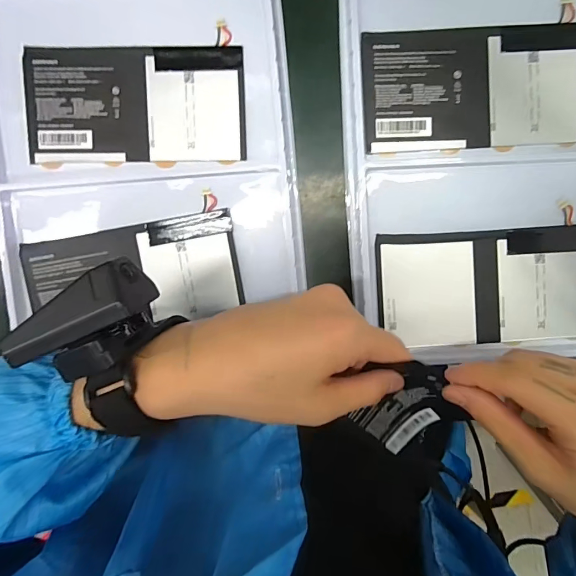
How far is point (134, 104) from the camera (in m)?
0.305
